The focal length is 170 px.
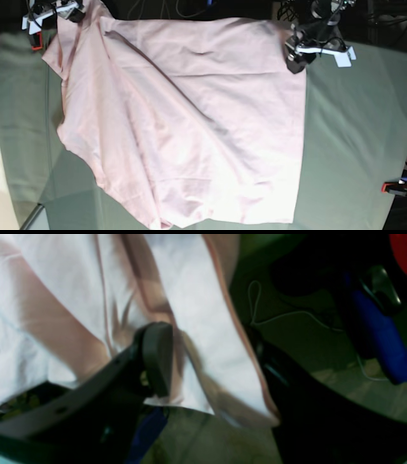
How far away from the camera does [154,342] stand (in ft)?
0.271

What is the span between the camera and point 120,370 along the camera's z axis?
0.237 feet

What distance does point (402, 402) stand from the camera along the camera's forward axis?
630 millimetres

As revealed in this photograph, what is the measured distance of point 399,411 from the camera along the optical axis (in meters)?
0.638

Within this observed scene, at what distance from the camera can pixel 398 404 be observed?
63.5 centimetres
